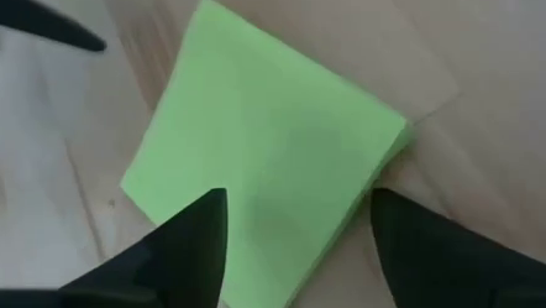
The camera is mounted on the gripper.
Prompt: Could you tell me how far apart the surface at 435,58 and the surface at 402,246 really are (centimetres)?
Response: 5.4

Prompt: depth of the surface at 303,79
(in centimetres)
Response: 10.8

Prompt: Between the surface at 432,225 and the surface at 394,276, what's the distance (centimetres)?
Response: 1.8

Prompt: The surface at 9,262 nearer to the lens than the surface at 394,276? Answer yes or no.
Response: no

